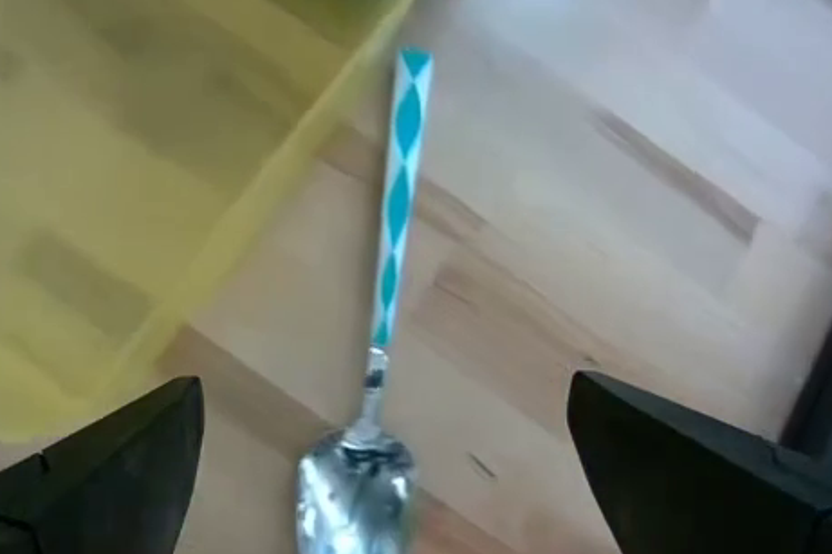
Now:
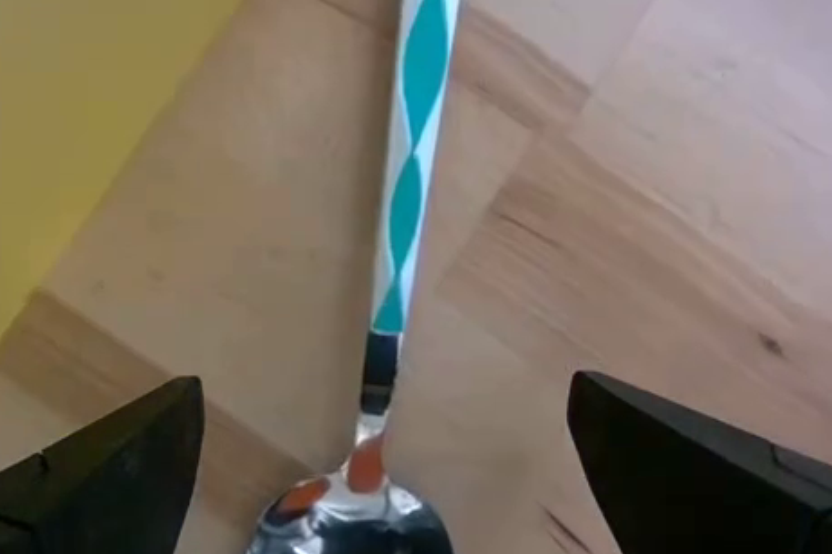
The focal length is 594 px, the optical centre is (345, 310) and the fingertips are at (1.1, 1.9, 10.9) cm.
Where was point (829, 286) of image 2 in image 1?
[619, 329]
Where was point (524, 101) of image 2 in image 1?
[451, 227]
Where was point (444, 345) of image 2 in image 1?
[408, 355]
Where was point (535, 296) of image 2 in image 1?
[457, 329]
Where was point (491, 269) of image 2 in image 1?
[433, 314]
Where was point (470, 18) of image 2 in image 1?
[422, 184]
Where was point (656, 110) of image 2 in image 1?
[522, 233]
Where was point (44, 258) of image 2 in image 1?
[186, 304]
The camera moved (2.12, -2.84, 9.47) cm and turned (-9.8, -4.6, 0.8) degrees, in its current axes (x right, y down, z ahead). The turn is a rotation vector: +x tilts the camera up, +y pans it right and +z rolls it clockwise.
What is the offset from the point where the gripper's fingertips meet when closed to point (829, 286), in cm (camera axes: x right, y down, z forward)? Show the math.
In image 1: (619, 329)
Lens distortion: small
With the camera's turn undone = (619, 329) rotated by (9.8, 4.6, -0.8) degrees = (682, 221)
Parallax in x = 682 - 829 = -147 px
Pixels from centre = 682 - 345 = 337 px
Depth = (focal length * move right - pixels from centre * move ahead) / parallax = (594 * 2.12 - 337 * 9.47) / (-147) = (1259.28 - 3191.39) / (-147) = -1932.11 / (-147) = 13.1 cm
Right of the camera ~ 10.9 cm
Down from the camera ~ -0.6 cm
Offset = (right, down, depth) - fingertips = (10.9, -0.6, 13.1) - (1.1, 1.9, 10.9) = (9.8, -2.5, 2.2) cm
Between the fingers? no
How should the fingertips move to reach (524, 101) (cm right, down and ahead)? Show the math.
In image 1: (451, 227)
Lens distortion: small, but the point shifts too little to triangulate reliably
Estimated depth ~ 12.6 cm
Right of the camera = (x - centre x) * depth / focal length = (524 - 345) * 12.6 / 594 = 3.8 cm
Down from the camera = (y - centre y) * depth / focal length = (101 - 310) * 12.6 / 594 = -4.4 cm
Offset = (right, down, depth) - fingertips = (3.8, -4.4, 12.6) - (1.1, 1.9, 10.9) = (2.7, -6.3, 1.7) cm
Between the fingers? no
